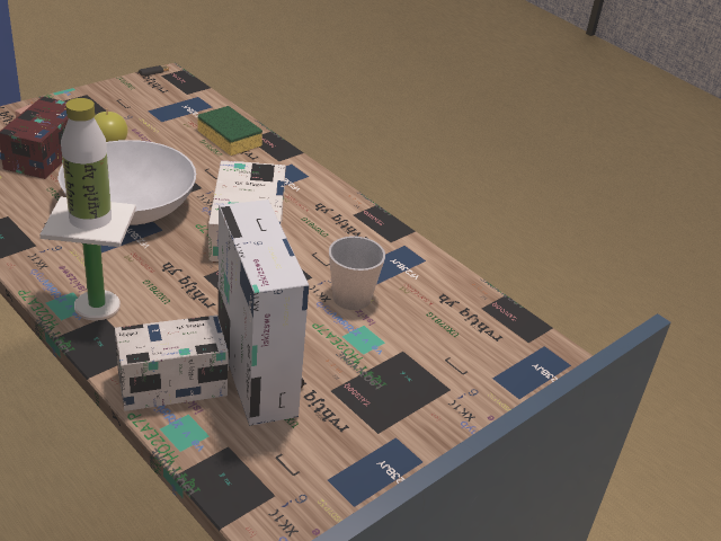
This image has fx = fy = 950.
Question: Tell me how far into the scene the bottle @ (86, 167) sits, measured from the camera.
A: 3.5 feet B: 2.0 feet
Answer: A

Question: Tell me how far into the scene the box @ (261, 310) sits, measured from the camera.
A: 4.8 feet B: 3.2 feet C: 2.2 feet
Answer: B

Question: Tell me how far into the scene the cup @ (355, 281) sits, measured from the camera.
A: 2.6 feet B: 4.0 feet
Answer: B

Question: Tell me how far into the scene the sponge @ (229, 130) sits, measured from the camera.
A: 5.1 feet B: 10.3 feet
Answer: A

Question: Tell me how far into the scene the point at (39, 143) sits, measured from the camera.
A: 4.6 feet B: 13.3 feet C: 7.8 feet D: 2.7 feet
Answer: A

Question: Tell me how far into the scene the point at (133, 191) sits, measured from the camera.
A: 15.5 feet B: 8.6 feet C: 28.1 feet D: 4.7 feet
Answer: D

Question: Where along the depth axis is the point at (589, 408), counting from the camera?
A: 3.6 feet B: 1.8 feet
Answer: A

